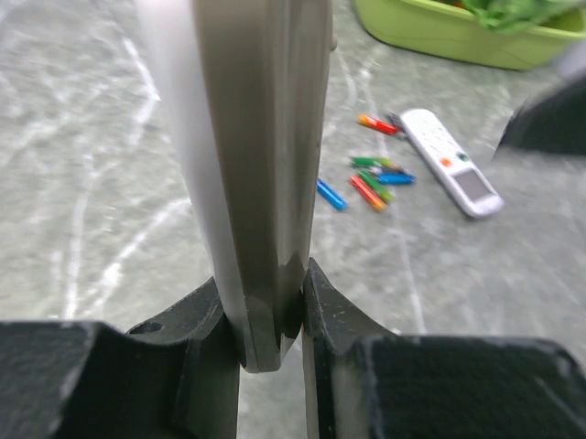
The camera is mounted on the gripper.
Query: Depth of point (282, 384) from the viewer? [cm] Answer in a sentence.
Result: Measured from the camera, point (282, 384) is 26 cm away.
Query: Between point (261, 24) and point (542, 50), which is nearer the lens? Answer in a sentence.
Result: When point (542, 50) and point (261, 24) are compared by distance to the camera, the closer is point (261, 24).
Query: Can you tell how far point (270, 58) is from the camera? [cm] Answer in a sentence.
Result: The camera is separated from point (270, 58) by 4 cm.
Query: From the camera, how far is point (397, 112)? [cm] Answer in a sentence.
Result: Relative to the camera, point (397, 112) sits at a depth of 44 cm.
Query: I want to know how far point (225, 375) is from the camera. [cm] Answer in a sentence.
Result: Looking through the camera, point (225, 375) is about 9 cm away.
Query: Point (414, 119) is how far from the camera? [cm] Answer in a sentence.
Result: The camera depth at point (414, 119) is 41 cm.
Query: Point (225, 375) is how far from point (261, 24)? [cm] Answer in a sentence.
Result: Measured in 3D, the distance from point (261, 24) to point (225, 375) is 8 cm.
